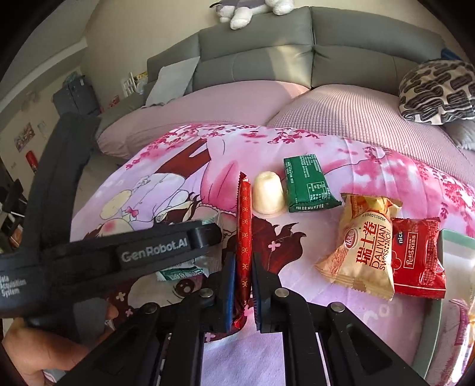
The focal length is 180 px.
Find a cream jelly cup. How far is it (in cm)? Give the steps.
Position in the image: (267, 193)
Edges: (267, 171), (269, 215)
Size in the image = sqrt((269 - 267)**2 + (215 - 171)**2) = 44 px
True size ~ 4.6 cm
Distance from the camera = focal length * true size / size in the image = 180 * 4.6 / 44 = 18.8 cm
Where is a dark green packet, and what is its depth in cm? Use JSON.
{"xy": [309, 183], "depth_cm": 17.6}
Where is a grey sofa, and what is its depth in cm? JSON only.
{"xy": [297, 60], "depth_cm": 61.5}
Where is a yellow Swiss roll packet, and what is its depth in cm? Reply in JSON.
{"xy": [362, 252], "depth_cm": 10.1}
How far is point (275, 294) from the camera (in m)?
0.076
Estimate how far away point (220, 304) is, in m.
0.071
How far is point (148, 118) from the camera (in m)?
0.743
